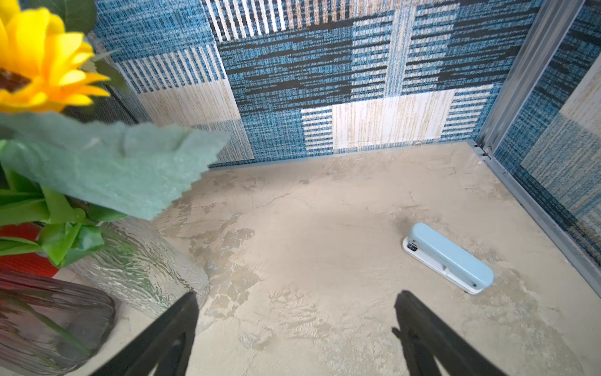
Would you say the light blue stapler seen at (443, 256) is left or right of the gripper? right
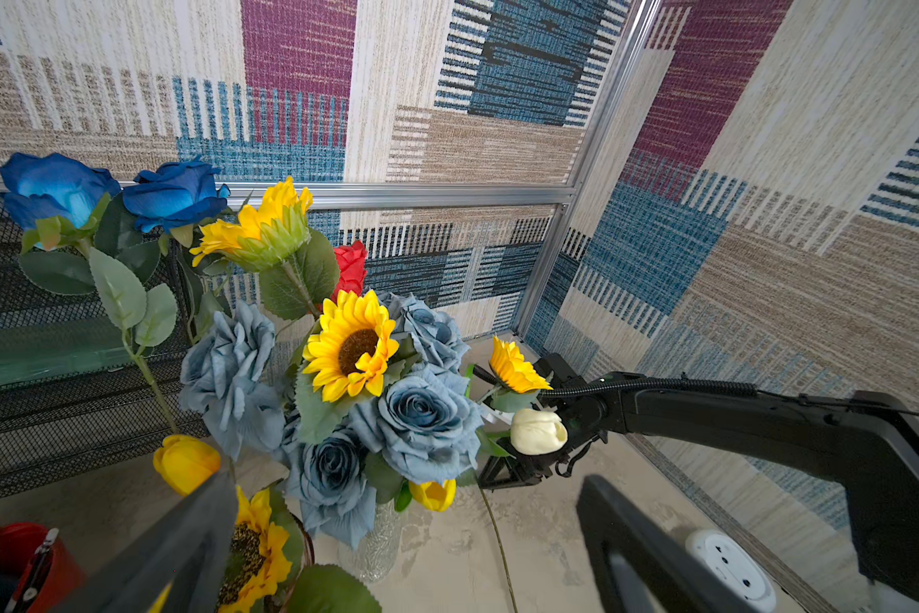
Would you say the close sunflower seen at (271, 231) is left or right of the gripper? left
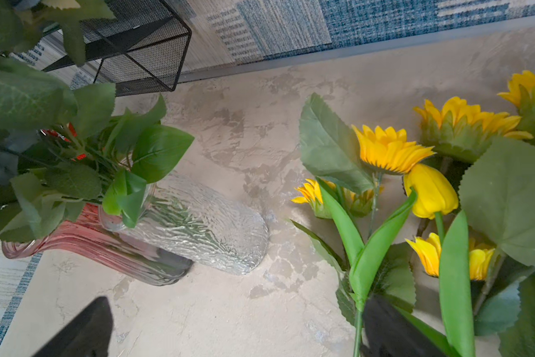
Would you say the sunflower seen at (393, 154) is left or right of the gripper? right
